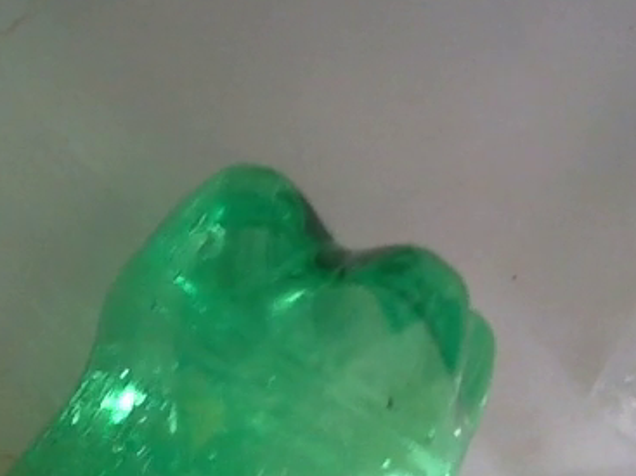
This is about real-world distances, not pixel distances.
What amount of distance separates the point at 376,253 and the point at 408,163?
2.1cm

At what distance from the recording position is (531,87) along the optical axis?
160 millimetres

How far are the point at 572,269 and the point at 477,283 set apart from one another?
25mm

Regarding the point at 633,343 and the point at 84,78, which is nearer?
the point at 84,78

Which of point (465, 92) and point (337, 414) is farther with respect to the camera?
point (465, 92)

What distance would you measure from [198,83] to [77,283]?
45 millimetres

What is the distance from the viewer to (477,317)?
0.156 meters

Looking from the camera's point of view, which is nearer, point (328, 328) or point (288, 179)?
point (328, 328)

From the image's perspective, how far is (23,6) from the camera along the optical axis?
4.82 inches

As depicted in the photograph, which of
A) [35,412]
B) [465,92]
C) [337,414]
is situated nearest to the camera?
[337,414]

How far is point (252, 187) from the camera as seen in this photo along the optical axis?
13.5 cm

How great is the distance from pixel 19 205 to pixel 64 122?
0.018 meters

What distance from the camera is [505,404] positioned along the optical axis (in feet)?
0.526

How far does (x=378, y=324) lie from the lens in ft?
0.315

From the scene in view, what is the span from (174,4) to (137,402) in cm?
8.1

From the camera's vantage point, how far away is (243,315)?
9.1 centimetres

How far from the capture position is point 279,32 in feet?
0.458

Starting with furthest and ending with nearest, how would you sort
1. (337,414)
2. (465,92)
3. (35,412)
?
(465,92) → (35,412) → (337,414)

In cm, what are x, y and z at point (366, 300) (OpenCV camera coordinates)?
(0.7, 0.9, 9.7)

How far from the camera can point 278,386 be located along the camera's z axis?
8.9 centimetres

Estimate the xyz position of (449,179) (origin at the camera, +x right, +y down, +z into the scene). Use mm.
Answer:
(28, -13, 154)

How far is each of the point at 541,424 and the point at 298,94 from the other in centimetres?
9.6

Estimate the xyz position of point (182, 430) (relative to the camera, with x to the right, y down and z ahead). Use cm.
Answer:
(-1.7, 2.5, 8.5)
